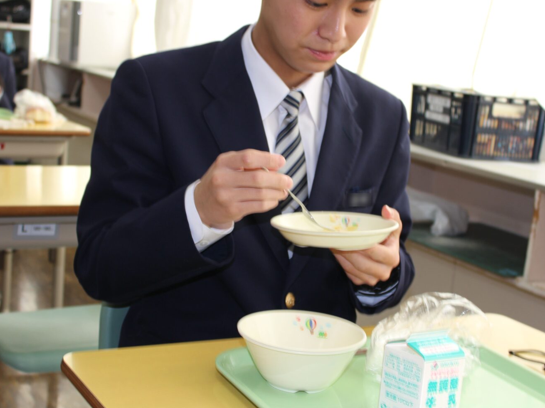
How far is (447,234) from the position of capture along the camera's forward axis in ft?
8.41

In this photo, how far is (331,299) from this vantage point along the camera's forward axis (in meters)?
1.42

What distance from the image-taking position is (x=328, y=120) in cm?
143

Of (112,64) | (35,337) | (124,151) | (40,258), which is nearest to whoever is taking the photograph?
(124,151)

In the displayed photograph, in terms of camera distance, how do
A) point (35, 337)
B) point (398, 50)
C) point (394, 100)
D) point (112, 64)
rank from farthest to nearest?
point (112, 64) → point (398, 50) → point (35, 337) → point (394, 100)

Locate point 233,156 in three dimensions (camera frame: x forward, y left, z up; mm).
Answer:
(1010, 52, 64)

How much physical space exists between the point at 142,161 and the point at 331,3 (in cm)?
42

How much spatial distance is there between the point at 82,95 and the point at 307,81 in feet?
13.9

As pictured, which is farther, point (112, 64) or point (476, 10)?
point (112, 64)

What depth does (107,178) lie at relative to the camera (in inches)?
50.5

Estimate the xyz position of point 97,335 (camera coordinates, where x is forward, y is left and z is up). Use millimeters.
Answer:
(1964, 452, -340)

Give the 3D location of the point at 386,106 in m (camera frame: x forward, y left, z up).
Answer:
(1.55, -0.24, 0.20)

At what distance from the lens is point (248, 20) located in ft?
13.5

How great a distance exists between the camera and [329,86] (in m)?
1.50

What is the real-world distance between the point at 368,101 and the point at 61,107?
465 centimetres

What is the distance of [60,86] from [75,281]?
8.17 feet

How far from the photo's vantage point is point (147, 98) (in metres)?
1.33

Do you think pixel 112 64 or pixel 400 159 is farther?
pixel 112 64

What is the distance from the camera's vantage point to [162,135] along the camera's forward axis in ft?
4.34

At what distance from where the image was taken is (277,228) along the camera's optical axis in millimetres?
1037

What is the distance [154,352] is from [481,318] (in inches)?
22.1

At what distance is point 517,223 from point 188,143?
1.70 m
